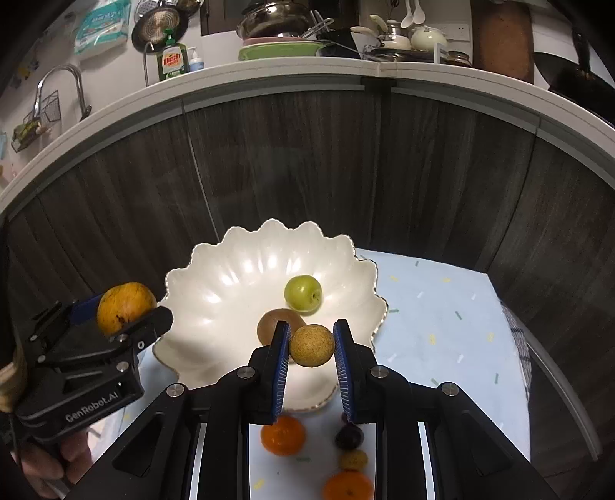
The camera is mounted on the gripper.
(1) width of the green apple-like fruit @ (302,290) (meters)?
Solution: roughly 0.048 m
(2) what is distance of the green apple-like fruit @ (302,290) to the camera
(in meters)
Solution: Depth: 0.290 m.
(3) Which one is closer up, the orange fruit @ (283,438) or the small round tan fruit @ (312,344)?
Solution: Going with the small round tan fruit.
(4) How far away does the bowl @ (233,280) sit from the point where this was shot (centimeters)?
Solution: The depth is 35.1 cm.
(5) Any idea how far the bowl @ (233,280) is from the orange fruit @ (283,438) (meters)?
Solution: Approximately 0.240 m.
